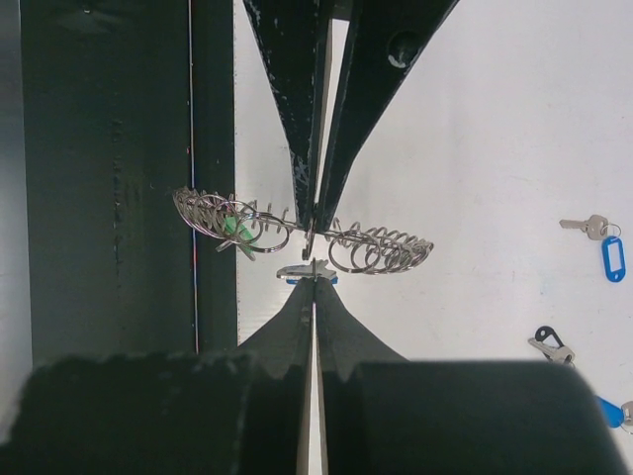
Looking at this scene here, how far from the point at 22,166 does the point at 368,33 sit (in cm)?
33.3

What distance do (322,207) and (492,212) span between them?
28.5 centimetres

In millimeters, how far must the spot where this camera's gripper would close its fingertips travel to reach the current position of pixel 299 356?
71

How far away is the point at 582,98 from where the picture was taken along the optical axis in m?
0.381

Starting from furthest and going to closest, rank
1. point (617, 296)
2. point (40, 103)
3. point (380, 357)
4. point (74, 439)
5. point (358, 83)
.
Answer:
point (617, 296) → point (40, 103) → point (358, 83) → point (380, 357) → point (74, 439)

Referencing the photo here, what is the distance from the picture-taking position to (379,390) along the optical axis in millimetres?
32

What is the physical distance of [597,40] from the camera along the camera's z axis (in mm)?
381

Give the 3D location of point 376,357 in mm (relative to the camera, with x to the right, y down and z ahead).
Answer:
(12, 23, 78)

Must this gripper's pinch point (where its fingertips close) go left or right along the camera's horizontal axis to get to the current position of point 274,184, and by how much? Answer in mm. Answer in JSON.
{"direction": "left", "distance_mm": 37}

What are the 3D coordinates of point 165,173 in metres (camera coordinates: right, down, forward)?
(-0.129, -0.059, 0.326)

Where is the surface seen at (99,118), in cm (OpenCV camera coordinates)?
(-18.0, -10.2, 31.5)

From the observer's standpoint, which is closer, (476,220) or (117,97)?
(117,97)

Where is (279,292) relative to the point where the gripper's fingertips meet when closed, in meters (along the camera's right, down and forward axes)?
(-0.033, 0.027, 0.198)

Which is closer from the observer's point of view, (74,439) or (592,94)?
(74,439)

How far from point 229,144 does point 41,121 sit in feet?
0.492

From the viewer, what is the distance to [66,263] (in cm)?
31.6

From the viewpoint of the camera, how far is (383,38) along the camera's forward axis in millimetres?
90

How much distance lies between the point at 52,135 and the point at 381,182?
279mm

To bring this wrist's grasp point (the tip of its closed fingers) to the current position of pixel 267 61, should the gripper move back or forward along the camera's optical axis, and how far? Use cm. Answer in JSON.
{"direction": "back", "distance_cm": 5.0}

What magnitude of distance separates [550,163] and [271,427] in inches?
16.51

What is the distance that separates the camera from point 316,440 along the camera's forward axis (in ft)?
0.342

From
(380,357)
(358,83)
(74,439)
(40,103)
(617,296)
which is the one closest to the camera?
(74,439)

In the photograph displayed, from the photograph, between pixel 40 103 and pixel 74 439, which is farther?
pixel 40 103

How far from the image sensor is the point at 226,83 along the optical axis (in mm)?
333

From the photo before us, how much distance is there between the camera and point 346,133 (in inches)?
4.48

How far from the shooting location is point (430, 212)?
1.189 feet

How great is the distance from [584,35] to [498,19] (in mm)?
92
